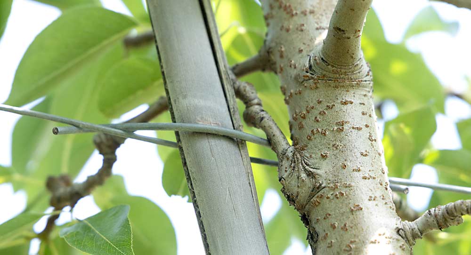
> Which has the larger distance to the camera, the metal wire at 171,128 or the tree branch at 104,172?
the tree branch
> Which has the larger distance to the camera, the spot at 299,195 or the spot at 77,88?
the spot at 77,88
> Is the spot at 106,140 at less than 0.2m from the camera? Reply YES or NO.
NO
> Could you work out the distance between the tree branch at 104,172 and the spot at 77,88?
0.137m
